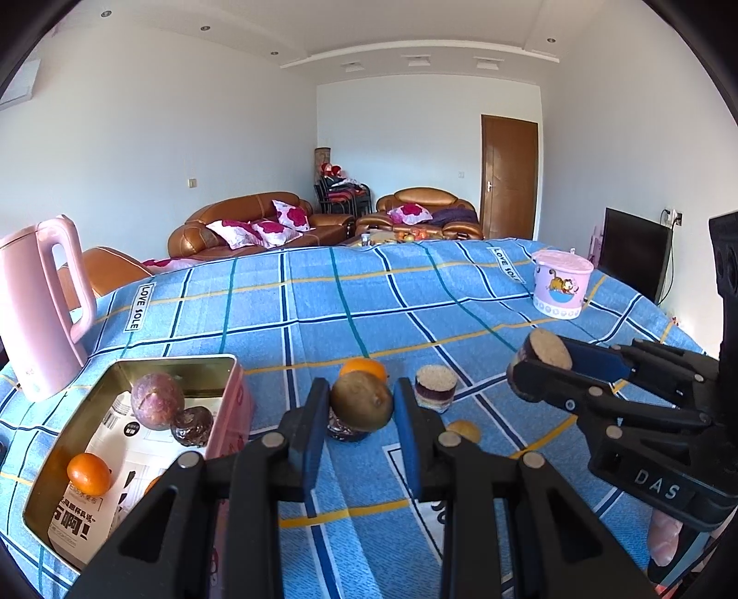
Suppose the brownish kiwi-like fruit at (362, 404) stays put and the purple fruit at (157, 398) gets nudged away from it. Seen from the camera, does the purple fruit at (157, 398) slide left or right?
Left.
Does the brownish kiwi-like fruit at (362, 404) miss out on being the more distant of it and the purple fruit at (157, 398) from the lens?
Yes.
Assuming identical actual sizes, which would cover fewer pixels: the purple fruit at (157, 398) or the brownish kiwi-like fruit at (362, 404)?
The purple fruit.
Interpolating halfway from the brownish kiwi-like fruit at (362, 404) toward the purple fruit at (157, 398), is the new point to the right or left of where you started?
Left.
